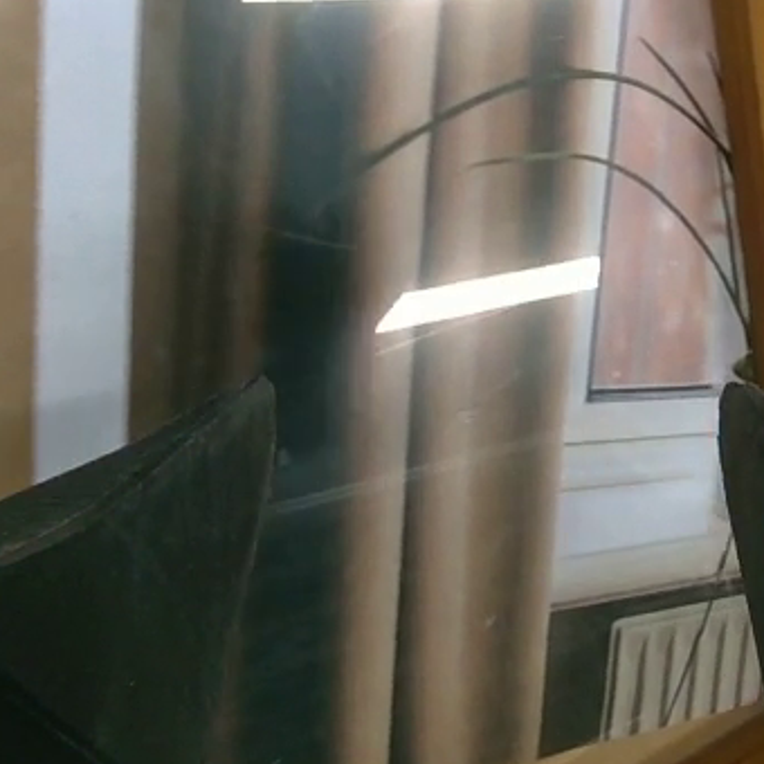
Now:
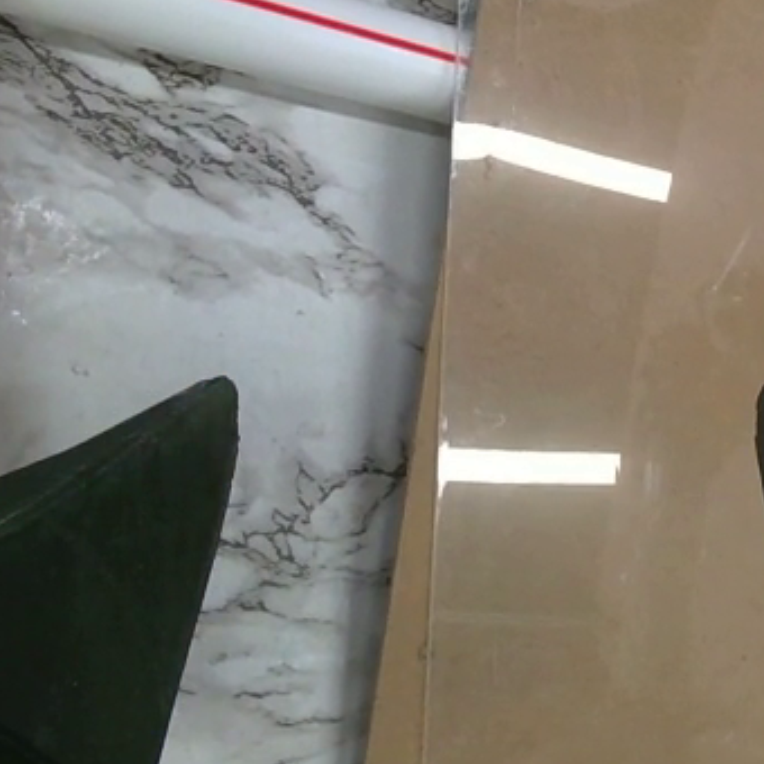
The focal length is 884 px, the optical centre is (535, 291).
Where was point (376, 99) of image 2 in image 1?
out of view
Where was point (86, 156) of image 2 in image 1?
out of view
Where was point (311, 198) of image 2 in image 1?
out of view
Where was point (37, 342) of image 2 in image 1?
out of view
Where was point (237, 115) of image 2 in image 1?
out of view
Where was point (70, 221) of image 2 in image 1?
out of view
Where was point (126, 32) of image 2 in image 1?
out of view
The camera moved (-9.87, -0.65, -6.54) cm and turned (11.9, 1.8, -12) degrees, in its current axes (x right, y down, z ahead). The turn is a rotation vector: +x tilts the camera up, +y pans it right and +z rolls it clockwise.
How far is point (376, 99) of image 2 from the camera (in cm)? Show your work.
Match in image 1: out of view, so can't triangulate
Depth by eye ≈ 22.5 cm
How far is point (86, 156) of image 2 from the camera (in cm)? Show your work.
Match in image 1: out of view, so can't triangulate
Depth by eye ≈ 20.7 cm
